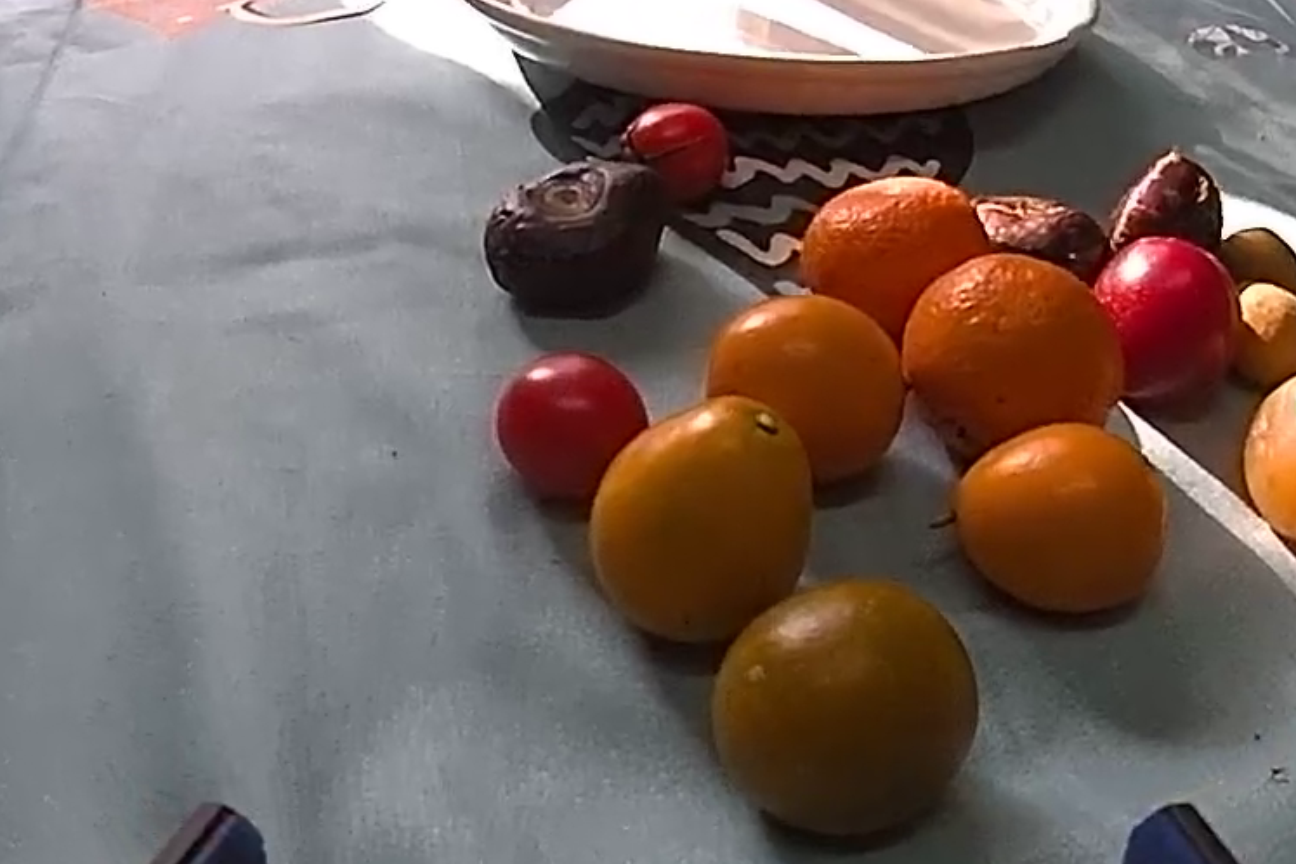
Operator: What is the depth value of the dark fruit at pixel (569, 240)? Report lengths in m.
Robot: 0.247 m
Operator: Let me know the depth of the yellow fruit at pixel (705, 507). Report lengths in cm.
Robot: 17.1 cm
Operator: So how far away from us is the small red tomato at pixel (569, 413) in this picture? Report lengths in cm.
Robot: 20.2 cm
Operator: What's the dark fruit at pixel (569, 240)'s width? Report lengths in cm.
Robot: 4.3 cm
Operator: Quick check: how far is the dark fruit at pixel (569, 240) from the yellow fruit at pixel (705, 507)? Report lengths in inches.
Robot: 4.1 in
